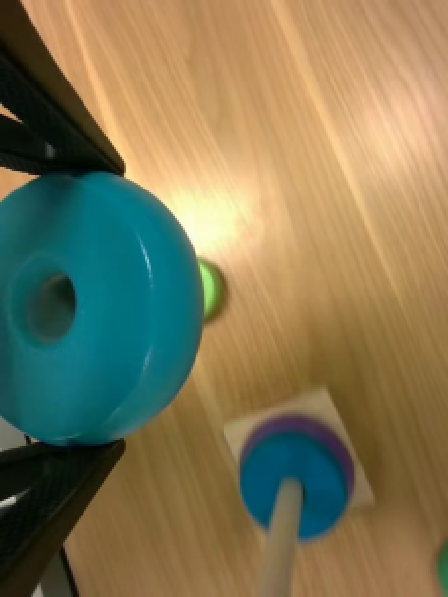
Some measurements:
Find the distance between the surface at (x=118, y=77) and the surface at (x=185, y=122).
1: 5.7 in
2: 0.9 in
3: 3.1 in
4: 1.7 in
3: 3.1 in
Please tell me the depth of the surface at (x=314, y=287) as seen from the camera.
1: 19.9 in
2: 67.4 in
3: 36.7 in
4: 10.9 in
4: 10.9 in
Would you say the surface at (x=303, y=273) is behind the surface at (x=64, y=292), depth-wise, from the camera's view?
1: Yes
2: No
1: Yes
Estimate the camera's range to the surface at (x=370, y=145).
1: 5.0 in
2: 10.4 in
2: 10.4 in
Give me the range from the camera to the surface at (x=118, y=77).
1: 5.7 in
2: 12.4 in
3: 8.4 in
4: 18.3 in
2: 12.4 in
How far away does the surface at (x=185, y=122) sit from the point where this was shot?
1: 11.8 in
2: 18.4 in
1: 11.8 in
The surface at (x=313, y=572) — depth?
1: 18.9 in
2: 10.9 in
2: 10.9 in
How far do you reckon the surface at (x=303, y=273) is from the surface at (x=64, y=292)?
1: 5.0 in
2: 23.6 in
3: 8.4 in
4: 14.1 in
3: 8.4 in
